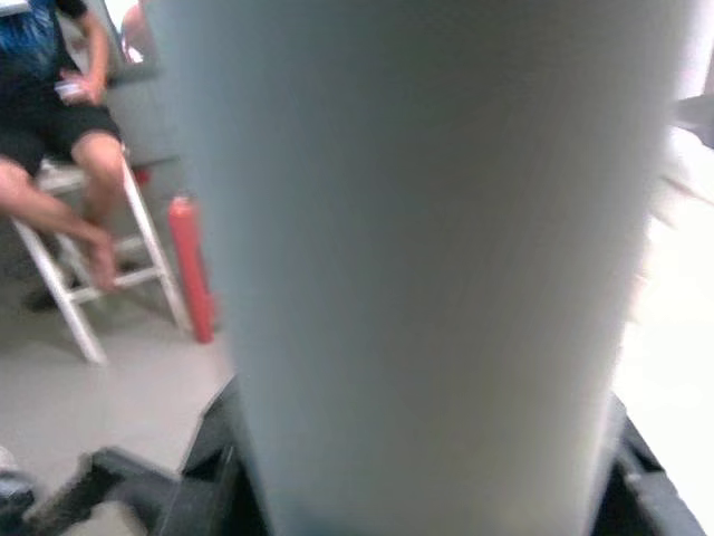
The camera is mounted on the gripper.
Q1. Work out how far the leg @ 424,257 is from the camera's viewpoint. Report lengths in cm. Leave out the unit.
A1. 4.5

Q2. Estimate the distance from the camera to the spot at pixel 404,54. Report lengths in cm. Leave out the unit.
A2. 3.8

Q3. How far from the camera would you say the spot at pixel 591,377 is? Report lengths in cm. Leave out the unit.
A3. 5.2

